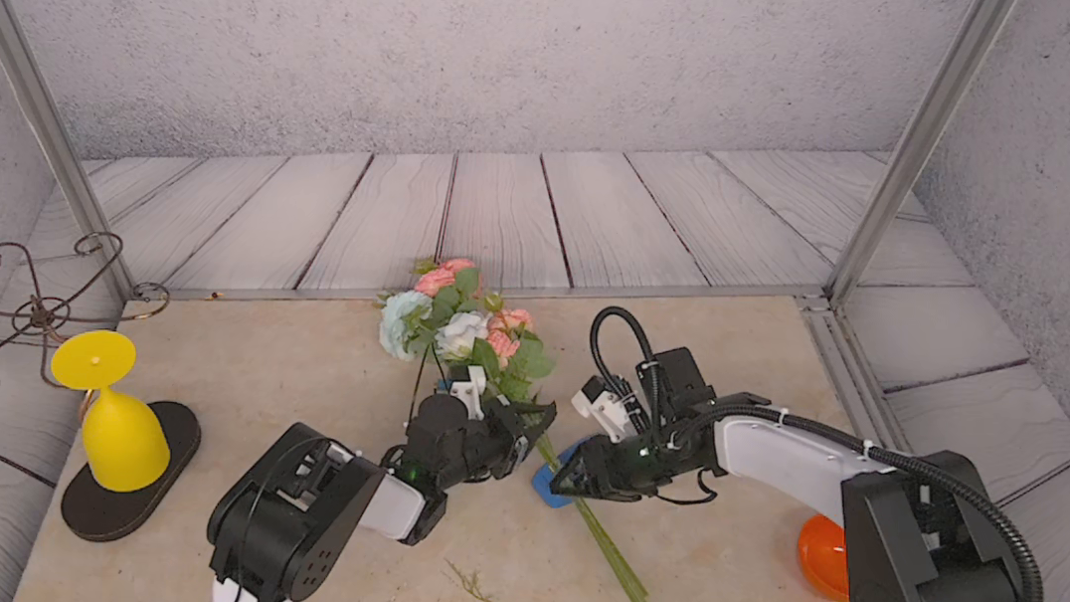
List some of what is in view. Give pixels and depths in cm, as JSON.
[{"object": "wrought iron scroll stand", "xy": [36, 313], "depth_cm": 76.9}, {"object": "black oval tray", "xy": [90, 511], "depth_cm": 96.0}, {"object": "yellow plastic goblet", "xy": [127, 453], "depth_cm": 76.8}]
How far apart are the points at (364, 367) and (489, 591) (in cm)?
39.0
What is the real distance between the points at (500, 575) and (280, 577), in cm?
41.4
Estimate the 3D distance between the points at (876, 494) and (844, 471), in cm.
4.2
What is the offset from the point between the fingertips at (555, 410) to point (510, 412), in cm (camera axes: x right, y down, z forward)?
-6.1, -0.1, -4.2
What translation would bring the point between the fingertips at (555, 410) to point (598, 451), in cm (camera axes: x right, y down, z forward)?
2.8, 3.5, -13.0
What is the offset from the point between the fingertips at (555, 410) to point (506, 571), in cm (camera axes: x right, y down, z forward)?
-6.6, 19.7, -3.8
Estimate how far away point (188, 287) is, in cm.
127.6
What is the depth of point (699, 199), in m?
1.152
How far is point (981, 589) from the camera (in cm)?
49.6
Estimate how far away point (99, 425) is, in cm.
76.6
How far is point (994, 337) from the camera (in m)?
0.930
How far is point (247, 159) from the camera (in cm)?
109.2
